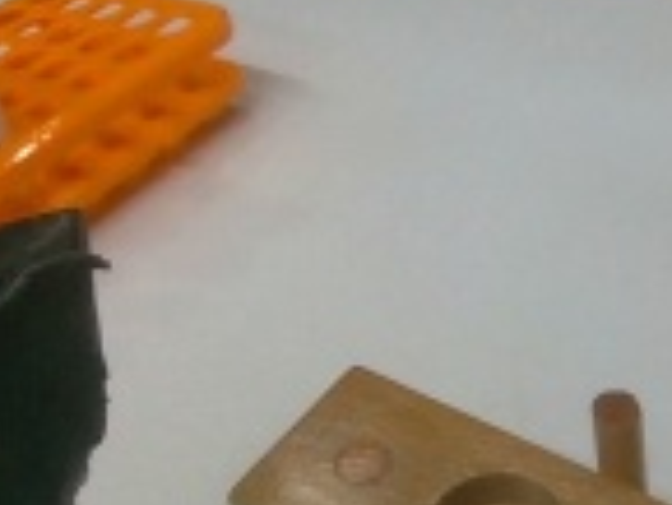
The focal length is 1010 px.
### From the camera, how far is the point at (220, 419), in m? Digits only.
0.315

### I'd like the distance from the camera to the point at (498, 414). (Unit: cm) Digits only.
28.7

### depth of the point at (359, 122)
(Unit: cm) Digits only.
42.1

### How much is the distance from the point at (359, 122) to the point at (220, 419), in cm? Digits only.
15.5

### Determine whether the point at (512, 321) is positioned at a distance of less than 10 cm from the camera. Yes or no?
no

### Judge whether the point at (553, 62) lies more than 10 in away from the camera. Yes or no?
yes

